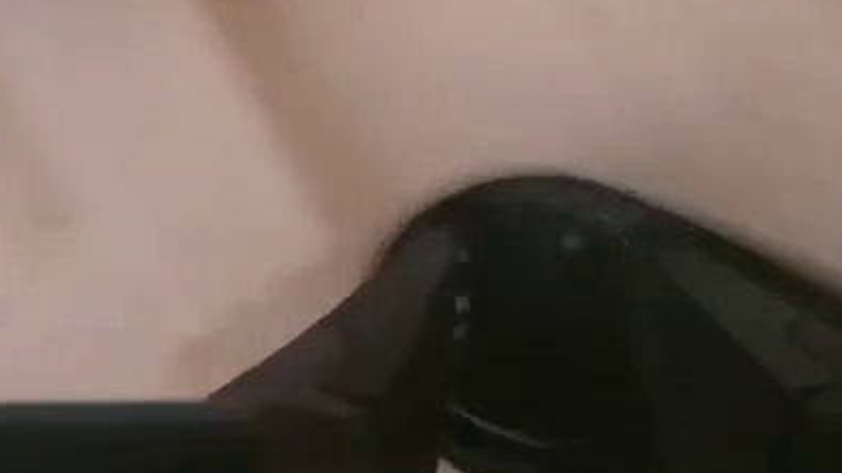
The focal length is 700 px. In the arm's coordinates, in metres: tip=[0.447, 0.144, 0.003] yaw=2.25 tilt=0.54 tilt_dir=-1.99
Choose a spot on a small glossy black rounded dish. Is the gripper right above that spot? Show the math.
Small glossy black rounded dish: pixel (542, 327)
Going straight down, the gripper lands at: (551, 253)
Gap right in the picture ≈ -0.002 m
Gap up in the picture ≈ -0.012 m
Picture right, in the arm's axes = (cos(yaw), sin(yaw)) = (cos(2.25), sin(2.25)) = (-0.628, 0.778)
Picture up, in the arm's axes = (-sin(yaw), cos(yaw)) = (-0.778, -0.628)
Move = gap right * picture right + gap up * picture up = -0.002 * (-0.628, 0.778) + (-0.012) * (-0.778, -0.628) = (0.011, 0.006) m
New position = tip + move = (0.447, 0.144) + (0.011, 0.006) = (0.458, 0.150) m
Length of the move = sqrt(0.011^2 + 0.006^2) = 0.013 m
Lined up (within 0.02 m)? 0.013 < 0.02, so yes
